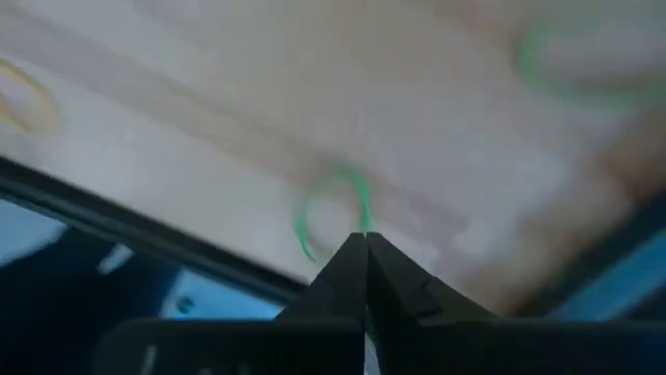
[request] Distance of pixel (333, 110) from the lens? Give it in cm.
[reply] about 15.7cm
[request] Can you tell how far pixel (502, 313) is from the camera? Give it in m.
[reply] about 0.213m
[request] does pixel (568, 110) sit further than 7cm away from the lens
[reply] yes
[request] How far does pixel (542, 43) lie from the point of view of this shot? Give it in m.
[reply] about 0.132m
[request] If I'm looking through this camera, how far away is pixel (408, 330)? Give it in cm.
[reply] about 6.5cm
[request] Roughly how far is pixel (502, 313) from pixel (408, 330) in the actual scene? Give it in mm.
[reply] about 182mm
